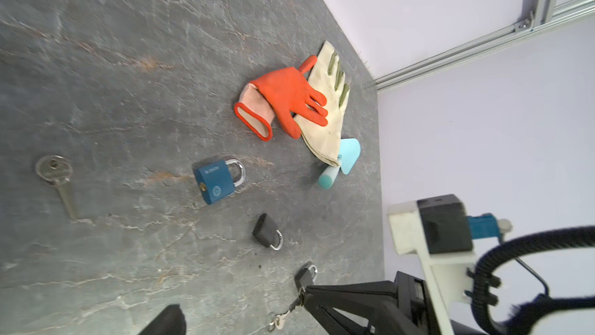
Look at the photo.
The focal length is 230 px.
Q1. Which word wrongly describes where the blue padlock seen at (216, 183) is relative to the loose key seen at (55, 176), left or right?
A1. left

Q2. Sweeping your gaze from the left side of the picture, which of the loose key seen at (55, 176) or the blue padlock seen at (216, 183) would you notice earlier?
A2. the loose key

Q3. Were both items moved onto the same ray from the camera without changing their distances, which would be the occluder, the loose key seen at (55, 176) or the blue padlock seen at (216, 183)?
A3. the loose key

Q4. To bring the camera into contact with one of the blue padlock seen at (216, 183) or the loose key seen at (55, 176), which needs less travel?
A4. the loose key

